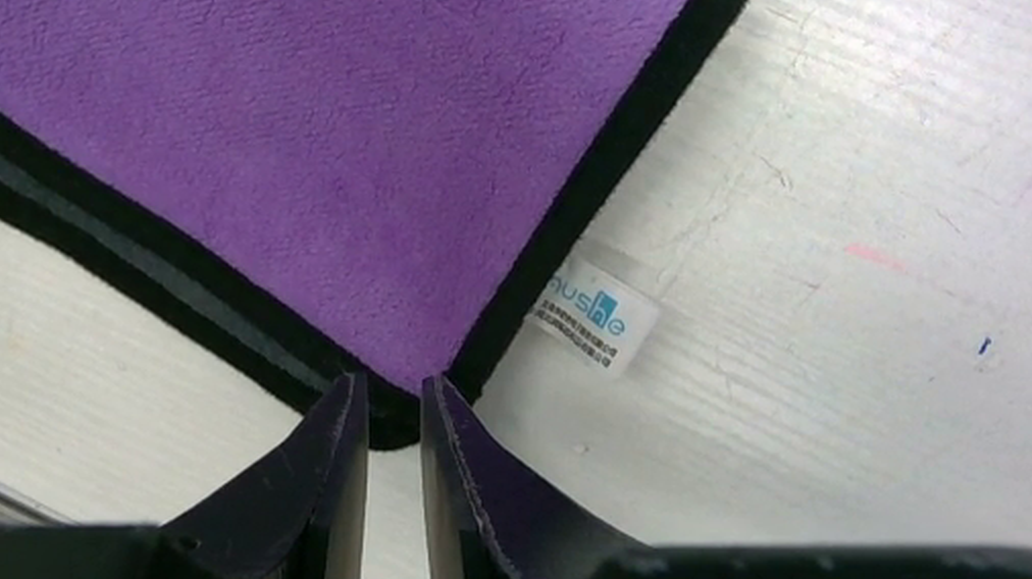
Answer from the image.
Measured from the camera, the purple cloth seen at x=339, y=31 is 19.1 centimetres away.
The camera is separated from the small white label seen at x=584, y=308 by 20.1 centimetres.
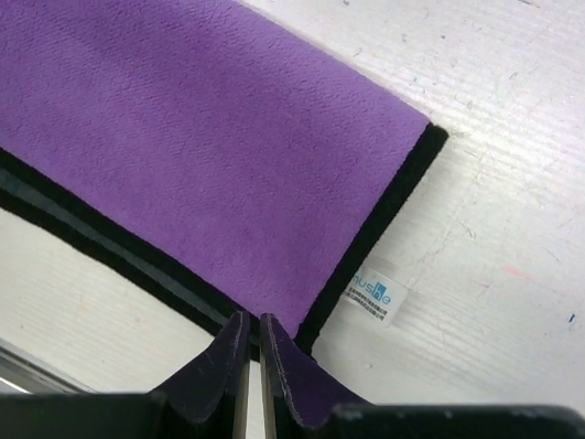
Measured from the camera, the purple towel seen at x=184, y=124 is 21.8 centimetres away.
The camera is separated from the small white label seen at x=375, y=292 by 21.7 centimetres.
